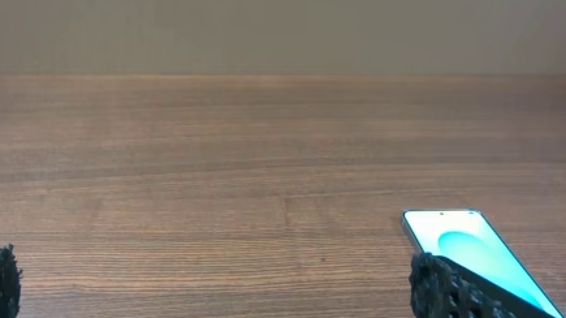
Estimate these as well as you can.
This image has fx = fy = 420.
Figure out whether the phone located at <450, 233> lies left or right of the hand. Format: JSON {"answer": "right"}
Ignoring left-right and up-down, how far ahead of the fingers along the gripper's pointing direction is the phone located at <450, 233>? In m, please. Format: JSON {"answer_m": 0.196}
